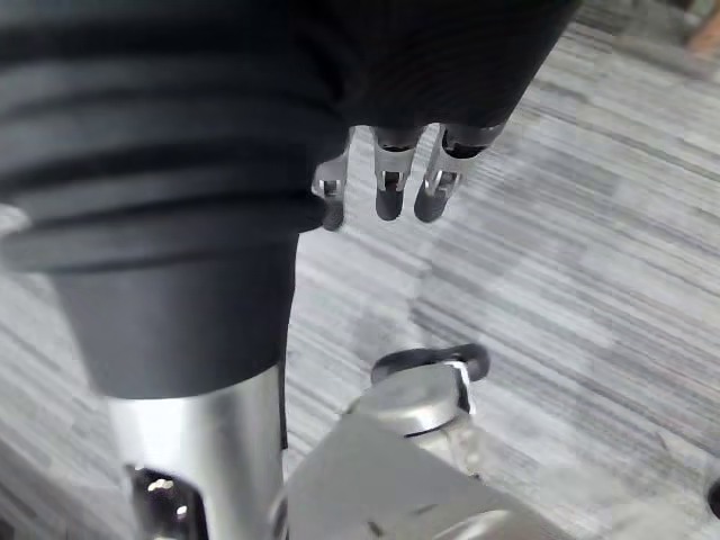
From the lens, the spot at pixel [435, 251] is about 21.4 in away.
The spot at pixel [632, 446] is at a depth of 18.7 in.
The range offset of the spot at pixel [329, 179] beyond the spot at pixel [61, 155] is 4.6 in.
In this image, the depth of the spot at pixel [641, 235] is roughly 18.9 in.
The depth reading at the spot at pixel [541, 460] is 19.6 in.
